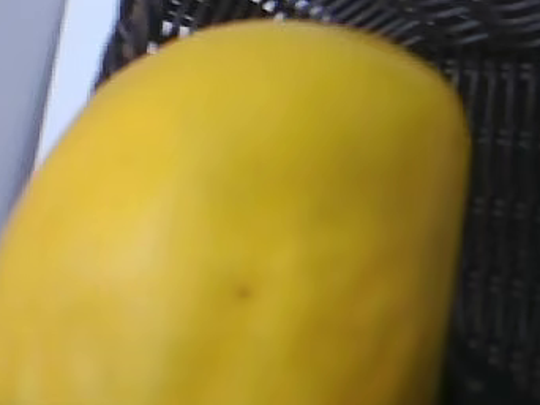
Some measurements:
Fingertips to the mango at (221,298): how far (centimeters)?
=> From the fingertips, the distance to the mango at (221,298) comes to 4.6 centimeters.
